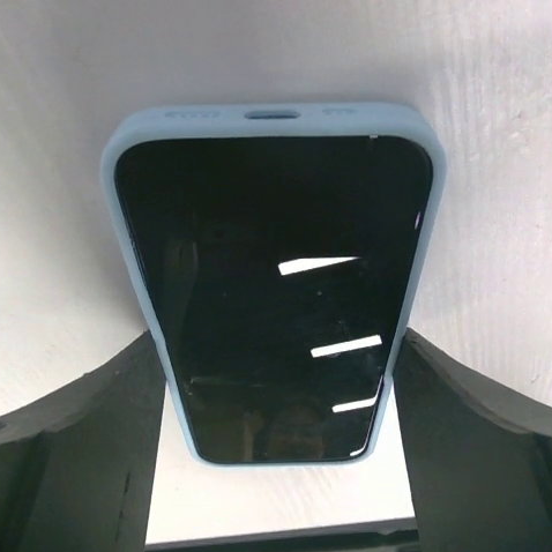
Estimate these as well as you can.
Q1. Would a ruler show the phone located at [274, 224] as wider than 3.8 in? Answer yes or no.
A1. No.

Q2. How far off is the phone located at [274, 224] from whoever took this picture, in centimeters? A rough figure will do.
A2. I'd estimate 11 cm.

